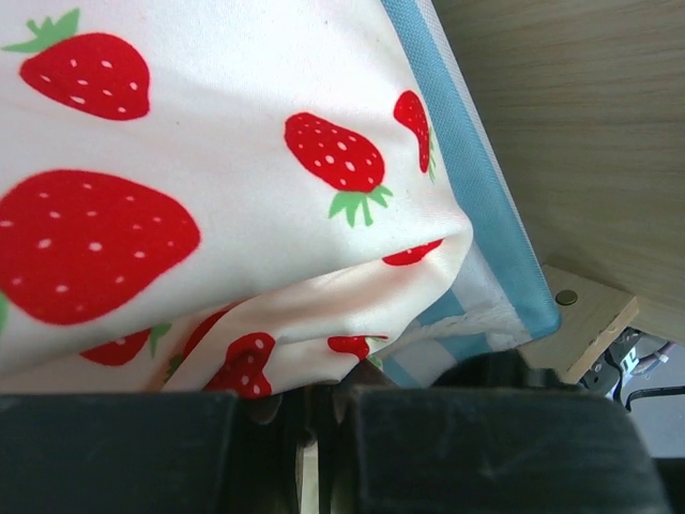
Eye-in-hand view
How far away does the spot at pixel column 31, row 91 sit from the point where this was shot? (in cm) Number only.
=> 8
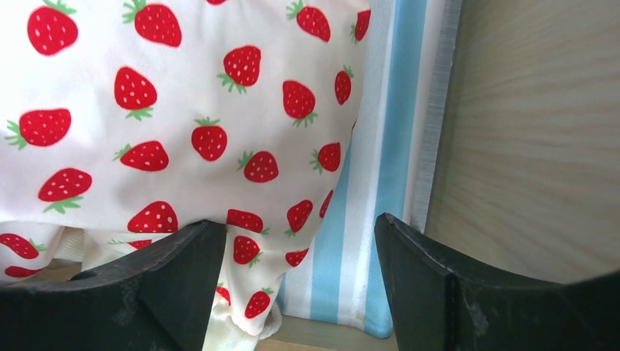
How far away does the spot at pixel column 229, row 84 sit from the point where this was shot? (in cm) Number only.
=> 12
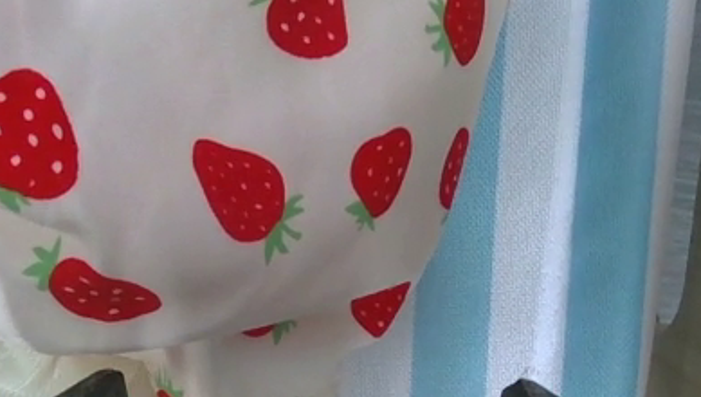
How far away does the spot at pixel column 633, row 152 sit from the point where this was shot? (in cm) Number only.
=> 19
